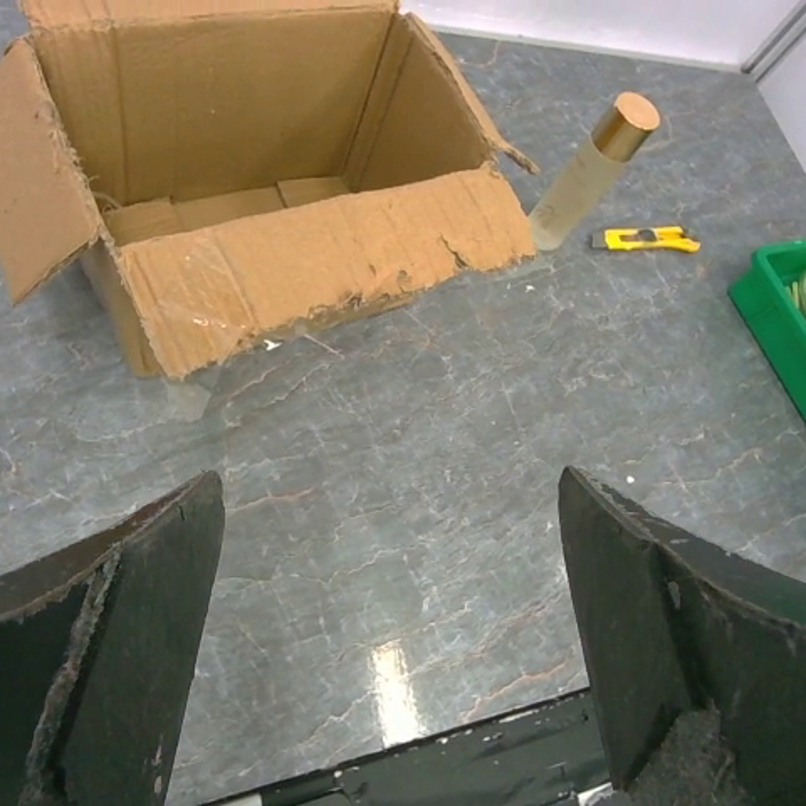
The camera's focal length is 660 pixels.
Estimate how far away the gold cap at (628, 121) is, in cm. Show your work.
Real size: about 5.1 cm
Edge pixels: (603, 151), (647, 101)
Apparent size = sqrt((647 - 603)^2 + (151 - 101)^2) = 67 px
Depth = focal length * real size / apparent size = 660 * 5.1 / 67 = 50.2 cm
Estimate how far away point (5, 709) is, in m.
0.066
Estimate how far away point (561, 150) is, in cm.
73.8
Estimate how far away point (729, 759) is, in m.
0.075
